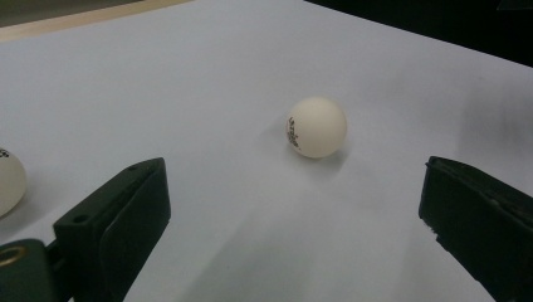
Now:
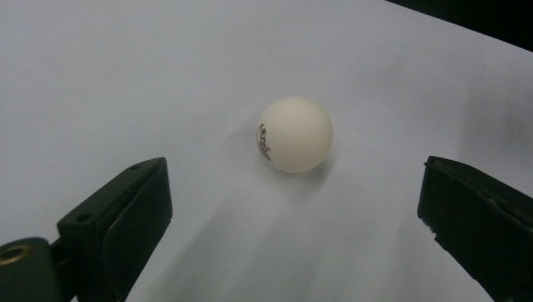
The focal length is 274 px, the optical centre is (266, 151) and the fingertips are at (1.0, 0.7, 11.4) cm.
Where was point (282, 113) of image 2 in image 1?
[307, 109]
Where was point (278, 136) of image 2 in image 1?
[305, 126]
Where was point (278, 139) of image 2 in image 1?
[304, 128]
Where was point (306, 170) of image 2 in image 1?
[326, 155]
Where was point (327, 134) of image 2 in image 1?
[343, 126]
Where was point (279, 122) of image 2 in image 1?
[305, 116]
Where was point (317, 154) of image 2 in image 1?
[335, 141]
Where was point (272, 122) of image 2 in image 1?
[299, 116]
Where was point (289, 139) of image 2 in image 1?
[313, 127]
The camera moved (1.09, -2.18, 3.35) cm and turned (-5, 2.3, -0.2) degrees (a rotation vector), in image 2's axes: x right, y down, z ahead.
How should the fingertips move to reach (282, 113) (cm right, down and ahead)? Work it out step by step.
Match in image 1: (307, 109)
Lens distortion: small
Without the rotation = (307, 109) rotated by (5, -2.3, 0.2) degrees = (297, 85)
Disparity in y = 85 - 113 = -28 px
Pixels from centre = 85 - 151 = -66 px
Depth = (focal length * move down - pixels from centre * move ahead) / disparity = (274 * (-2.18) - (-66) * 3.35) / (-28) = (-597.32 - (-221.1)) / (-28) = -376.22 / (-28) = 13.4 cm
Right of the camera = (x - centre x) * depth / focal length = (282 - 266) * 13.4 / 274 = 0.8 cm
Down from the camera = (y - centre y) * depth / focal length = (113 - 151) * 13.4 / 274 = -1.9 cm
Offset = (right, down, depth) - fingertips = (0.8, -1.9, 13.4) - (1.0, 0.7, 11.4) = (-0.2, -2.6, 2.0) cm
If I closed now, would that point be between the fingertips? no
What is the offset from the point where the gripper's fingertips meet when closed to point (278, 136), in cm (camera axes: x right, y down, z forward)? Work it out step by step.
Match in image 1: (305, 126)
Lens distortion: small
Without the rotation = (305, 126) rotated by (5, -2.3, 0.2) degrees = (294, 102)
Disparity in y = 102 - 136 = -34 px
Pixels from centre = 102 - 151 = -49 px
Depth = (focal length * move down - pixels from centre * move ahead) / disparity = (274 * (-2.18) - (-49) * 3.35) / (-34) = (-597.32 - (-164.15)) / (-34) = -433.17 / (-34) = 12.7 cm
Right of the camera = (x - centre x) * depth / focal length = (278 - 266) * 12.7 / 274 = 0.6 cm
Down from the camera = (y - centre y) * depth / focal length = (136 - 151) * 12.7 / 274 = -0.7 cm
Offset = (right, down, depth) - fingertips = (0.6, -0.7, 12.7) - (1.0, 0.7, 11.4) = (-0.4, -1.4, 1.3) cm
If I closed now, would that point be between the fingertips? no
